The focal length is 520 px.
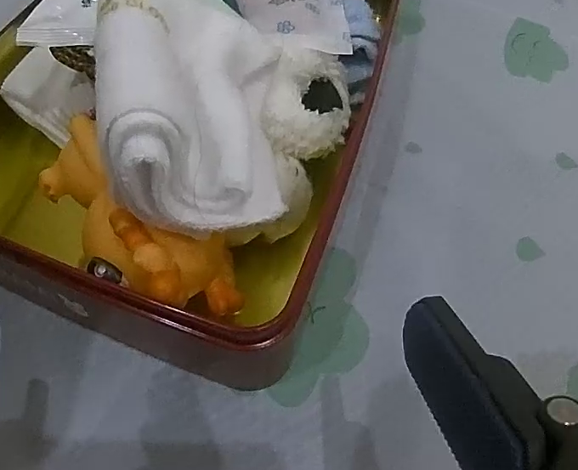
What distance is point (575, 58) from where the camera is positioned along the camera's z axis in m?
0.288

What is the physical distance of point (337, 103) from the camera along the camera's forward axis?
203 millimetres

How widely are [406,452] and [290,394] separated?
0.153 ft

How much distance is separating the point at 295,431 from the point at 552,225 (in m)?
0.146

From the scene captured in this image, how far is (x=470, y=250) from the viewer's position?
214 millimetres

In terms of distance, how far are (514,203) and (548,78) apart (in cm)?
10.4

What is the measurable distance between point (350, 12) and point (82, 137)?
5.45 inches

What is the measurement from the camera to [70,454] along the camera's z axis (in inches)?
6.34

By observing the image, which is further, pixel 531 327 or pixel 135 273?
pixel 531 327

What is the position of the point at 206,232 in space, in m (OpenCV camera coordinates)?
(-0.025, -0.001, 0.155)

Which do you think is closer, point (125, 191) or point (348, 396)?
point (125, 191)

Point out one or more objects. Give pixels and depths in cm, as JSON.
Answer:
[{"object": "rolled white towel", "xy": [178, 105], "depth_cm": 12.8}, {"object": "white plush", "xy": [314, 112], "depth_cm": 19.3}, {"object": "red tin tray", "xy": [314, 248], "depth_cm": 15.5}, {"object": "orange rubber toy", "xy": [153, 248], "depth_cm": 14.8}]

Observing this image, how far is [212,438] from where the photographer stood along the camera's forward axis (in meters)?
0.170

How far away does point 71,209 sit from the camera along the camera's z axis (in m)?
0.215

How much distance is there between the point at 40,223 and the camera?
0.211 meters

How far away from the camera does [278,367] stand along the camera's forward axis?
0.547 feet

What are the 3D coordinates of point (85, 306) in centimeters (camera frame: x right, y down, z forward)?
(-6.4, 2.4, 15.7)
